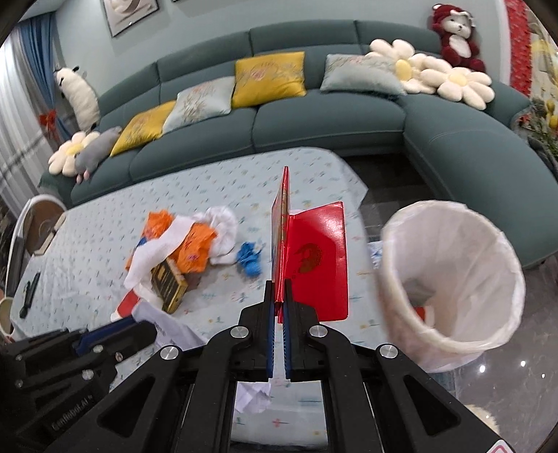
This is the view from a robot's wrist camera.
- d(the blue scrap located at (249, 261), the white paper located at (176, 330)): 0.189 m
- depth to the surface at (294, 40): 1.087 m
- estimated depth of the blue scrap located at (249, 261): 0.317 m
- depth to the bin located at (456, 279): 0.341 m
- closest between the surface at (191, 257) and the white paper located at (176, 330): the white paper located at (176, 330)
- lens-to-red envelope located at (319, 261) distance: 0.160 m
